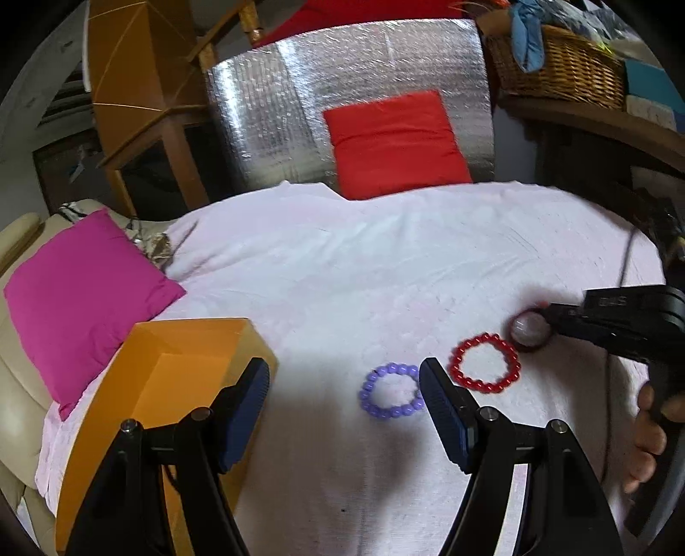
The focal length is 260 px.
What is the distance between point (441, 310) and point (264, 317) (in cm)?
21.0

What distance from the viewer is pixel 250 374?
0.099m

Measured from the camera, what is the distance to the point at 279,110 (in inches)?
29.45

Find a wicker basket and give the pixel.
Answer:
(561, 64)

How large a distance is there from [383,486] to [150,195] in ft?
3.513

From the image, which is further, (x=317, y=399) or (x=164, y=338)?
(x=164, y=338)

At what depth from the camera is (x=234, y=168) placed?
88.6 cm

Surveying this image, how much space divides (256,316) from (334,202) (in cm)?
34.1

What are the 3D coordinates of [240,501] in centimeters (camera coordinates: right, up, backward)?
(-7.8, -16.0, -14.3)

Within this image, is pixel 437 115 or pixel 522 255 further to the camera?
pixel 437 115

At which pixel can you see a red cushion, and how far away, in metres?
(394, 141), 0.675 metres

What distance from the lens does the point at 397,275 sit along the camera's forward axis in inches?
12.63

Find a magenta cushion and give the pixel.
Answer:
[86,295]

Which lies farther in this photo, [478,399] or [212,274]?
[212,274]

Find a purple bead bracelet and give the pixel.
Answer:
(392, 396)

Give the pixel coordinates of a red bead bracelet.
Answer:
[485,362]

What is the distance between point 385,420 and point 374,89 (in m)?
0.941

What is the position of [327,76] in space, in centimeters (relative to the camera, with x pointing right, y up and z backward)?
(-4.8, 73.6, -66.6)

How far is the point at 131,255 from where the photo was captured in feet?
1.368

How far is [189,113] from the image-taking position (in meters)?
0.640

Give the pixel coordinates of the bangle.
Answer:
[531, 332]

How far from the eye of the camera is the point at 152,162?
0.654 m

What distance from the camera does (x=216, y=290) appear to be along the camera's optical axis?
422mm
